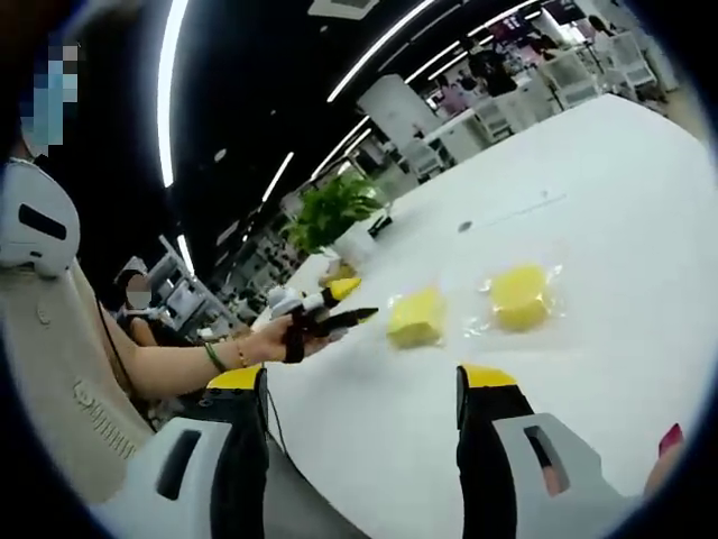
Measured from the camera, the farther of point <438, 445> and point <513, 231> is point <513, 231>.
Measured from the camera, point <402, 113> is 15 feet away.
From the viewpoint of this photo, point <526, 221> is 1 foot away.
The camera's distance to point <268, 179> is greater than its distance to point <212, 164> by 6 feet.
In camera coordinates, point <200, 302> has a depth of 7 feet.
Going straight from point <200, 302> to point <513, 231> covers 8 feet.
